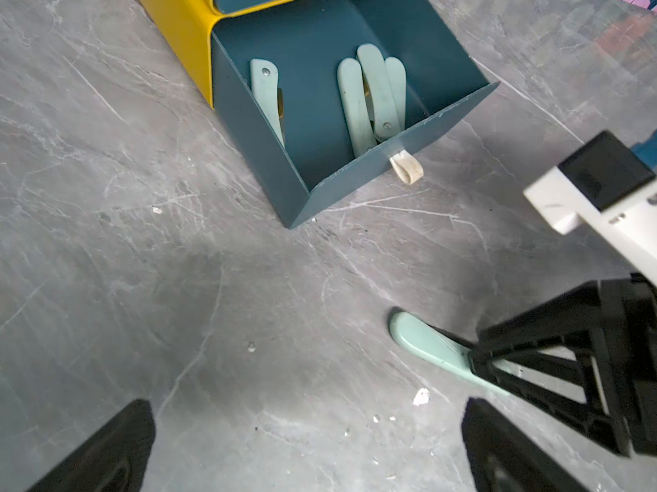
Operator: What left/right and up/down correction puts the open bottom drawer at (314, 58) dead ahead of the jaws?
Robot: 0.0 centimetres to the left, then 9.0 centimetres up
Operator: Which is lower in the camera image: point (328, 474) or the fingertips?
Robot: point (328, 474)
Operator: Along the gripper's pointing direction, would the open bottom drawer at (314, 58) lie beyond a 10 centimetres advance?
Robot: yes
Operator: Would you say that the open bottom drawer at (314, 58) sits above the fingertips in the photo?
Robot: yes
